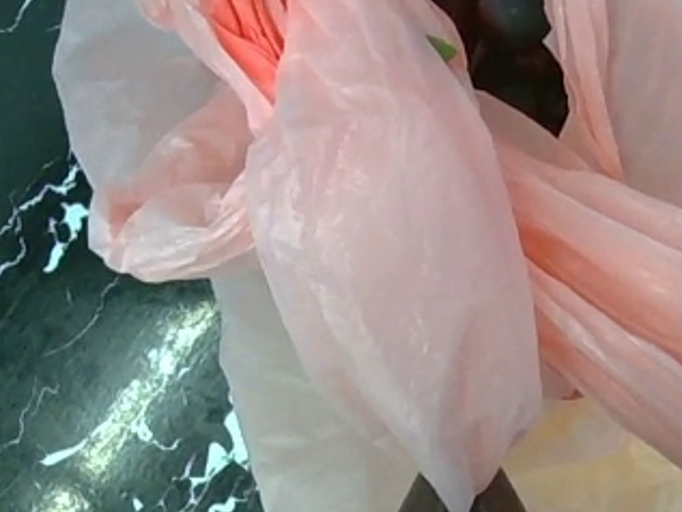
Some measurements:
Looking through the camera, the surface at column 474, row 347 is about 0.11 m away.
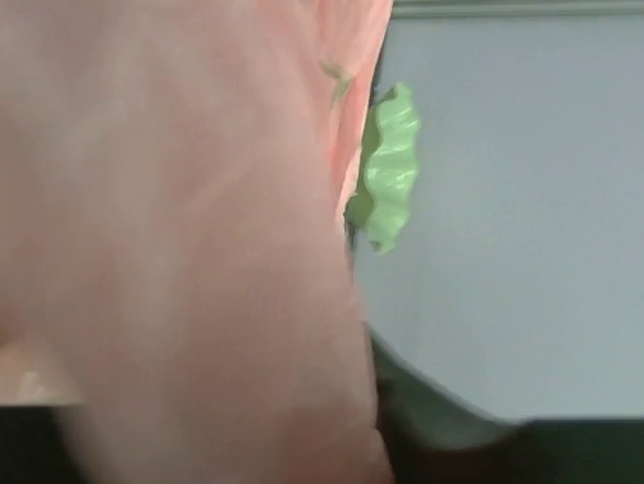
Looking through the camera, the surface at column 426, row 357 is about 0.80 m away.
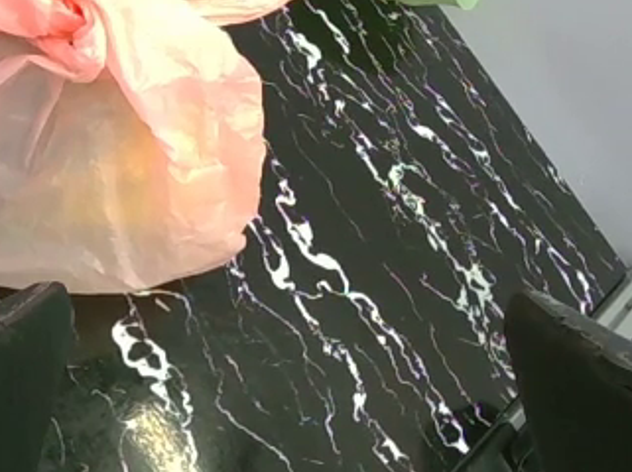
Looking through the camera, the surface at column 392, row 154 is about 0.69 m away.
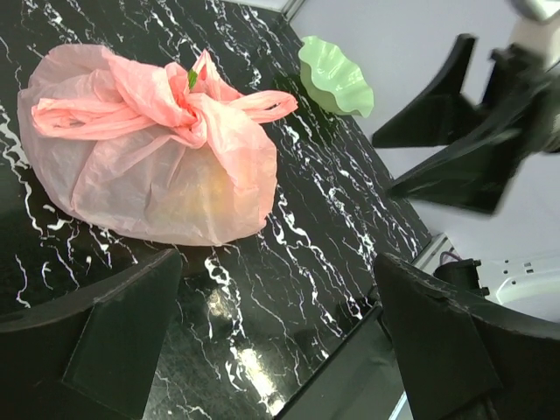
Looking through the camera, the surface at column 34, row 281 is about 0.32 m away.
